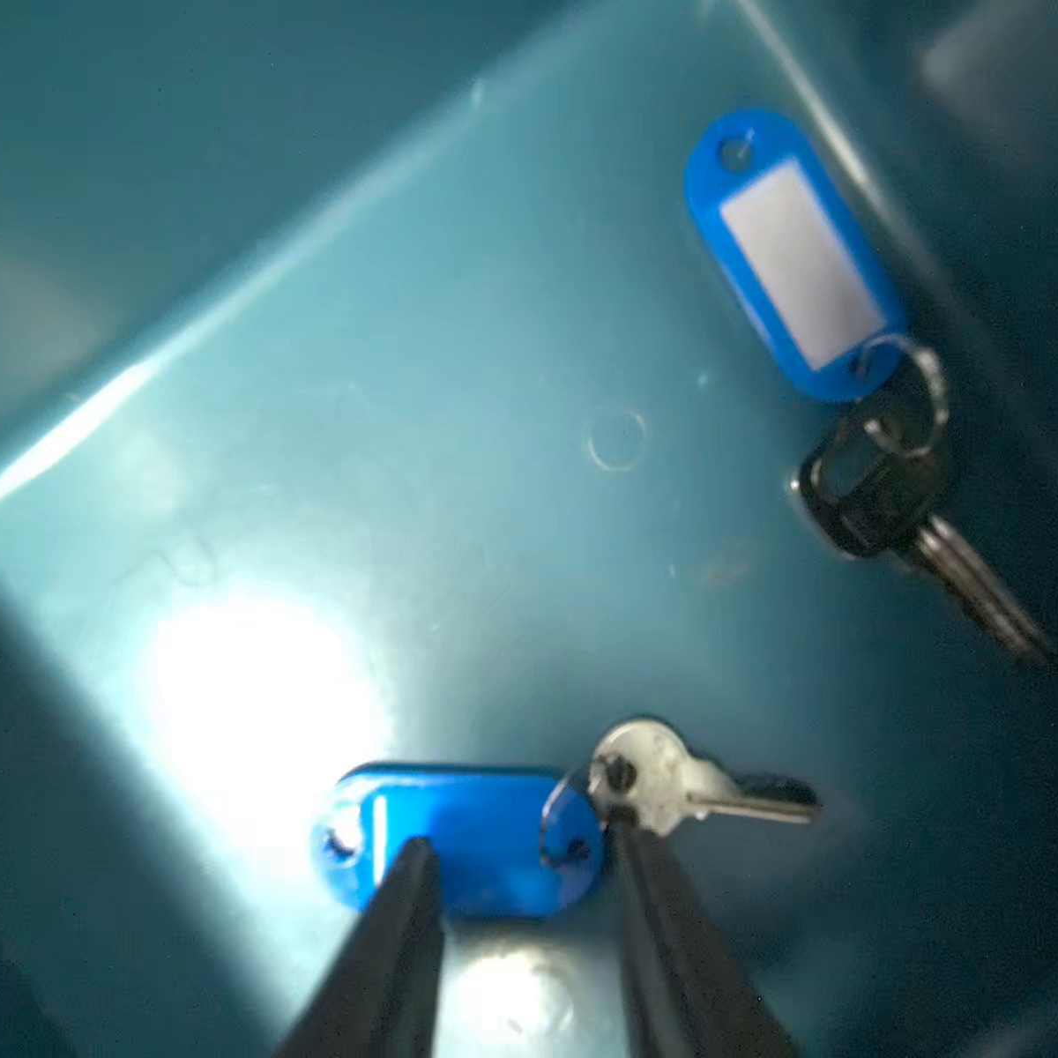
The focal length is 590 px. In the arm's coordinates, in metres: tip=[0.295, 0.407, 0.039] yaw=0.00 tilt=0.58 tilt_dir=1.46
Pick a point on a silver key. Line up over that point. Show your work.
Silver key: at (669, 778)
Where the gripper would land: (529, 873)
Error right in the picture ~ 0.024 m
Error up in the picture ~ 0.013 m
Picture right, in the arm's axes = (cos(yaw), sin(yaw)) = (cos(0.00), sin(0.00)) = (1.000, 0.000)
Picture up, in the arm's axes = (-sin(yaw), cos(yaw)) = (0.000, 1.000)
Move = error right * picture right + error up * picture up = 0.024 * (1.000, 0.000) + 0.013 * (0.000, 1.000) = (0.024, 0.013) m
Goal = tip + move = (0.295, 0.407) + (0.024, 0.013) = (0.319, 0.420) m
Distance to move = sqrt(0.024**2 + 0.013**2) = 0.027 m
Lined up to begin with (within 0.02 m)? 0.027 >= 0.02, so no
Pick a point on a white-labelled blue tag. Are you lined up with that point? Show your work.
White-labelled blue tag: at (793, 257)
Where the gripper would land: (529, 873)
Error right in the picture ~ 0.044 m
Error up in the picture ~ 0.094 m
Picture right, in the arm's axes = (cos(yaw), sin(yaw)) = (cos(0.00), sin(0.00)) = (1.000, 0.000)
Picture up, in the arm's axes = (-sin(yaw), cos(yaw)) = (0.000, 1.000)
Move = error right * picture right + error up * picture up = 0.044 * (1.000, 0.000) + 0.094 * (0.000, 1.000) = (0.044, 0.094) m
Goal = tip + move = (0.295, 0.407) + (0.044, 0.094) = (0.339, 0.501) m
Distance to move = sqrt(0.044**2 + 0.094**2) = 0.104 m
Lined up (within 0.02 m)? 0.104 >= 0.02, so no
